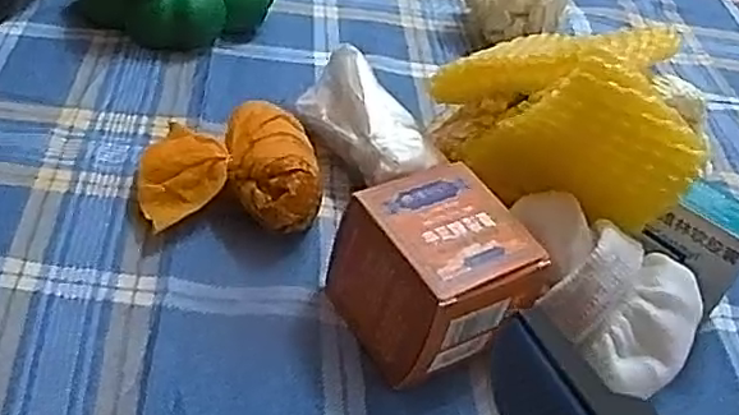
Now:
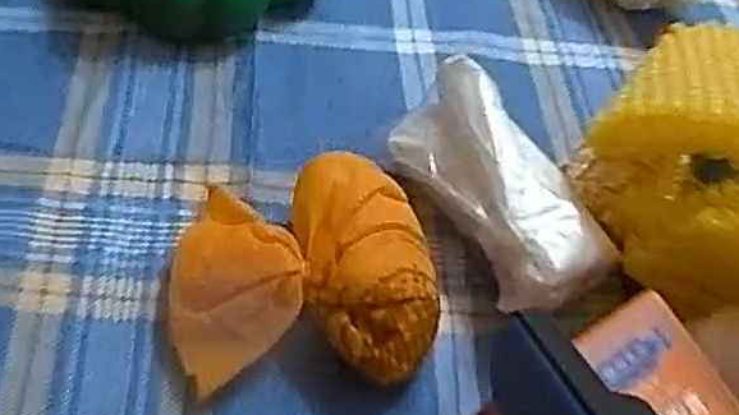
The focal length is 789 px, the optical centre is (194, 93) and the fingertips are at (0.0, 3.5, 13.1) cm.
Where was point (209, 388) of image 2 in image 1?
[160, 228]
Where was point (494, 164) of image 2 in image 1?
[363, 106]
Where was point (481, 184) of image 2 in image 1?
[354, 120]
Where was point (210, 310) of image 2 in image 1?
[164, 183]
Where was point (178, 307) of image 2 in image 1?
[143, 183]
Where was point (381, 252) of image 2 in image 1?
[279, 146]
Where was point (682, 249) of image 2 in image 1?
[493, 153]
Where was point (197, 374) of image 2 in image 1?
[153, 219]
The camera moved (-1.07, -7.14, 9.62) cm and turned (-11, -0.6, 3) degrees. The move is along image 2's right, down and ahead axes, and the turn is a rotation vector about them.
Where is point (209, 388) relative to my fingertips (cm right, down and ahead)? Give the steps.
In image 1: (160, 228)
Lens distortion: small
With the camera's turn undone = (160, 228) rotated by (11, 0.6, -3) degrees = (172, 77)
Disparity in y = 77 - 388 = -311 px
Pixels from centre = 77 - 93 = -16 px
Depth = (focal length × move down - pixels from centre × move ahead) / disparity = (789 × (-7.14) - (-16) × 9.62) / (-311) = (-5633.46 - (-153.92)) / (-311) = -5479.54 / (-311) = 17.6 cm
Right of the camera ≈ 0.4 cm
Down from the camera ≈ 6.9 cm
From the fingertips = (right, down, depth) - fingertips = (0.4, 6.9, 17.6) - (0.0, 3.5, 13.1) = (0.4, 3.4, 4.5) cm
Between the fingers? no
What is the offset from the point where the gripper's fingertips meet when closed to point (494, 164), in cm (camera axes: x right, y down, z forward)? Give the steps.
In image 1: (363, 106)
Lens distortion: large, but it has little effect on this depth
With the camera's turn undone = (363, 106) rotated by (11, 0.6, -3) degrees = (371, -56)
Disparity in y = -56 - 164 = -220 px
Pixels from centre = -56 - 93 = -149 px
Depth = (focal length × move down - pixels from centre × move ahead) / disparity = (789 × (-7.14) - (-149) × 9.62) / (-220) = (-5633.46 - (-1433.38)) / (-220) = -4200.08 / (-220) = 19.1 cm
Right of the camera ≈ 7.7 cm
Down from the camera ≈ 1.8 cm
From the fingertips = (right, down, depth) - fingertips = (7.7, 1.8, 19.1) - (0.0, 3.5, 13.1) = (7.7, -1.7, 6.0) cm
Between the fingers? no
